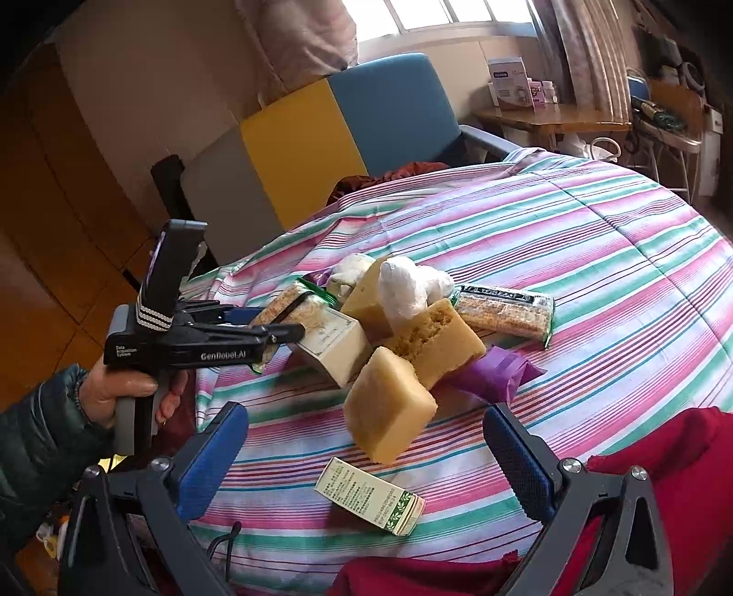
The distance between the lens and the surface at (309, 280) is 14.2 inches.
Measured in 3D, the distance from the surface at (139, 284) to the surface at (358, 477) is 57.9 inches.
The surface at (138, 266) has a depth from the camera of 43.0 inches.
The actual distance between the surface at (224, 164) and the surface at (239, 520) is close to 44.5 inches.
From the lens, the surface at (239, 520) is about 7.7 inches away.
